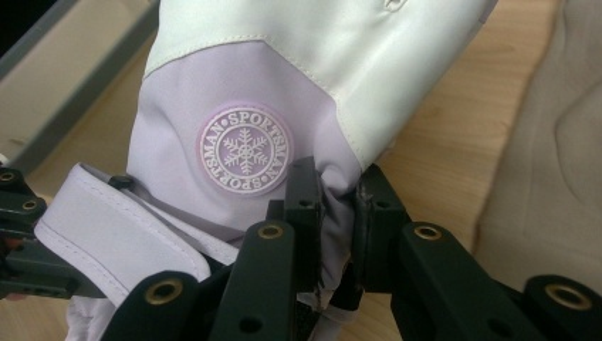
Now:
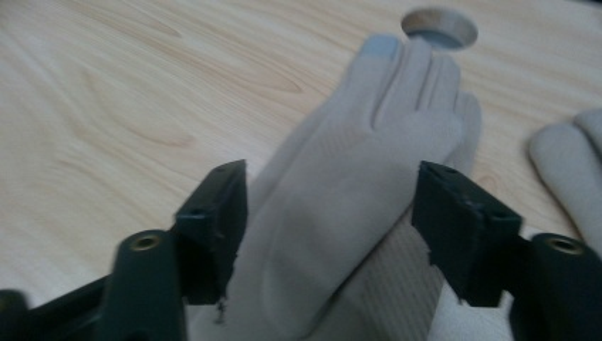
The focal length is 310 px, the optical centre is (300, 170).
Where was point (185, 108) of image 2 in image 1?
hidden
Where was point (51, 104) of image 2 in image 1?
hidden
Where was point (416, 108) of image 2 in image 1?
out of view
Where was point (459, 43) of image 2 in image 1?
out of view
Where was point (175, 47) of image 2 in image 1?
hidden
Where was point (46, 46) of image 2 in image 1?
hidden
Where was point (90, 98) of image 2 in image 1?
hidden
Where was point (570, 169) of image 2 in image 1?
out of view
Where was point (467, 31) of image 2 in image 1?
out of view
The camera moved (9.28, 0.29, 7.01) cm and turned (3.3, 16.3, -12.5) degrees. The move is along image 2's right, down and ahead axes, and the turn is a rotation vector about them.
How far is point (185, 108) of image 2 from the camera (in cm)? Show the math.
Match in image 1: hidden, so can't triangulate
Depth ≈ 16.9 cm
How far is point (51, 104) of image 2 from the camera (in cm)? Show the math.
Match in image 1: hidden, so can't triangulate
Depth ≈ 17.3 cm
